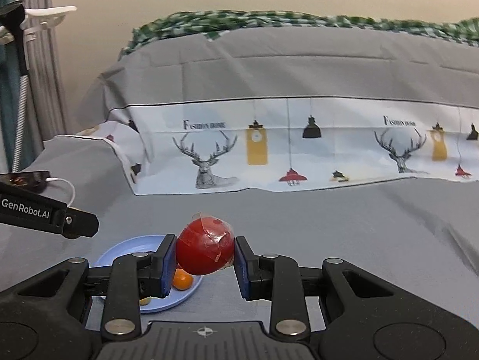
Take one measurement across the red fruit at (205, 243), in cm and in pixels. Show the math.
Real size ≈ 2.8 cm
Edge pixels: (205, 216), (205, 274)
Apparent size = 274 - 216 = 58 px
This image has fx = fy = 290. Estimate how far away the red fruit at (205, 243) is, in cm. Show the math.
Distance from the camera = focal length × real size / apparent size = 290 × 2.8 / 58 = 14.0 cm
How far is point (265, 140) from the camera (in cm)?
82.7
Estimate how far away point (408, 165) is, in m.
0.731
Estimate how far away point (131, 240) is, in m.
0.545
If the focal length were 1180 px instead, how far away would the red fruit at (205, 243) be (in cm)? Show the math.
Distance from the camera = focal length × real size / apparent size = 1180 × 2.8 / 58 = 57.0 cm
